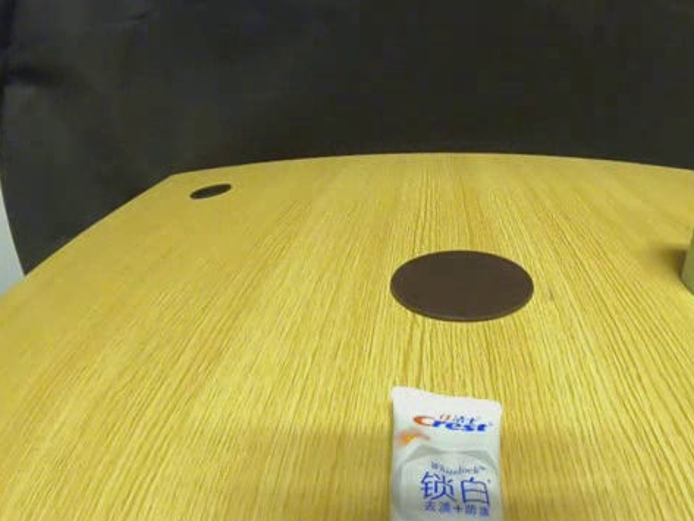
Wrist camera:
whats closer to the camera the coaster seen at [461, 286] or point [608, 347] point [608, 347]
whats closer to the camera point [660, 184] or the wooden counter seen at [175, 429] wooden counter seen at [175, 429]
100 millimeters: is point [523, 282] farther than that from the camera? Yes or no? Yes.
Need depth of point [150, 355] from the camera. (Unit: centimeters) 16.7
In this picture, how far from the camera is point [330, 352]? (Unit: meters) 0.156
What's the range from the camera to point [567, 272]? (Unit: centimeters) 18.6
